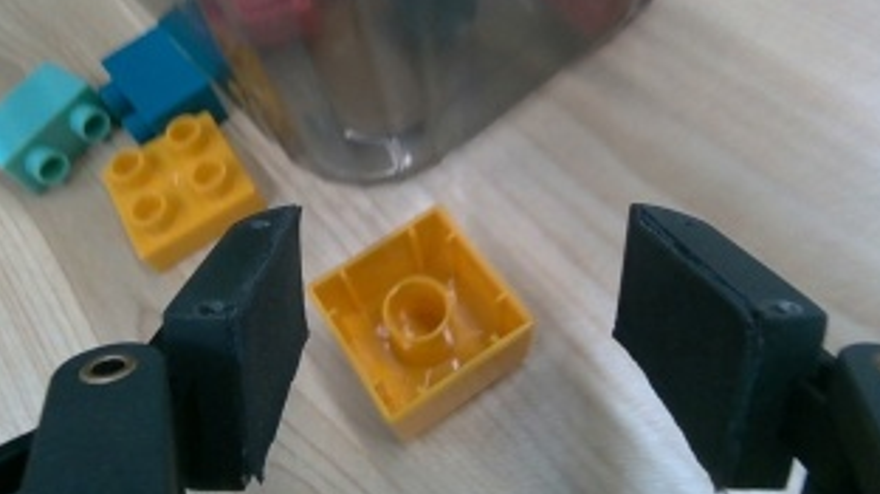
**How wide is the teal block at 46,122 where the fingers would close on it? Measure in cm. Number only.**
3.0

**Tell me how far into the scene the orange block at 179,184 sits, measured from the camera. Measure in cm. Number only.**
15.3

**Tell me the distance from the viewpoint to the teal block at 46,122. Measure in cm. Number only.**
16.1

